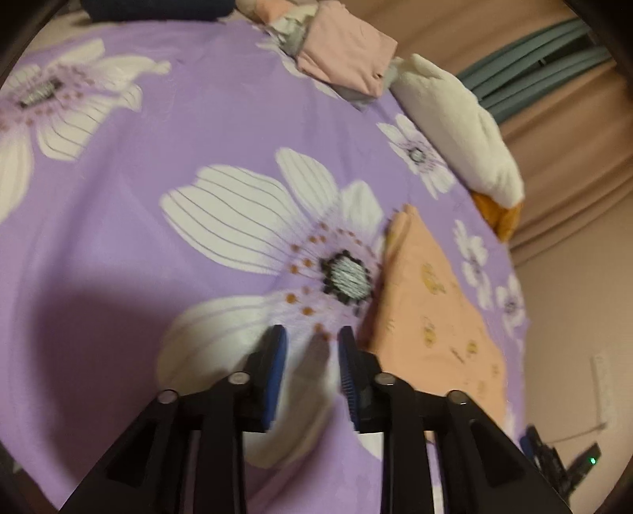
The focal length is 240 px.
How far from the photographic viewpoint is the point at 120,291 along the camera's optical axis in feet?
0.238

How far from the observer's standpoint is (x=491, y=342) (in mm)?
361

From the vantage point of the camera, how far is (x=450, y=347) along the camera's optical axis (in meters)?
0.221

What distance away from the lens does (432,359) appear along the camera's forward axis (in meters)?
0.186

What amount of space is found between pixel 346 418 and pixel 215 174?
0.155 m

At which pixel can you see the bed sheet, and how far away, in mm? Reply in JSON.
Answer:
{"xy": [158, 166], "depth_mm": 99}

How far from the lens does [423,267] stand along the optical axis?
0.803 feet

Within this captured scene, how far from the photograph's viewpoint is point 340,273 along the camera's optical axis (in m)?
0.160

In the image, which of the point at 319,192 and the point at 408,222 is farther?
the point at 408,222

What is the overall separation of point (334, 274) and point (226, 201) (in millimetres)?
81

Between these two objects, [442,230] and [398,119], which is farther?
[398,119]

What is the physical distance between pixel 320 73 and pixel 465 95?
1.222 feet

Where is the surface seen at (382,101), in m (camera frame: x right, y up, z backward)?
(0.165, 0.411, -0.474)

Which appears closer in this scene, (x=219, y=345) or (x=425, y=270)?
(x=219, y=345)

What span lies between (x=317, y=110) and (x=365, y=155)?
0.089 m

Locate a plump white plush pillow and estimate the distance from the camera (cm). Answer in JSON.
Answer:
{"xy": [454, 131], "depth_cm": 45.1}

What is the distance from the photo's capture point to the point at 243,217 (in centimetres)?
12.7

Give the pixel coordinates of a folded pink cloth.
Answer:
[348,55]

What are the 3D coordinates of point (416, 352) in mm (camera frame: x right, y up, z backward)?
(80, -64, -173)

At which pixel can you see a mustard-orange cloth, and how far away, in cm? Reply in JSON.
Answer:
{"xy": [494, 213], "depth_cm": 56.7}

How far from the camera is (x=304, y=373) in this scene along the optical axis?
0.112 m
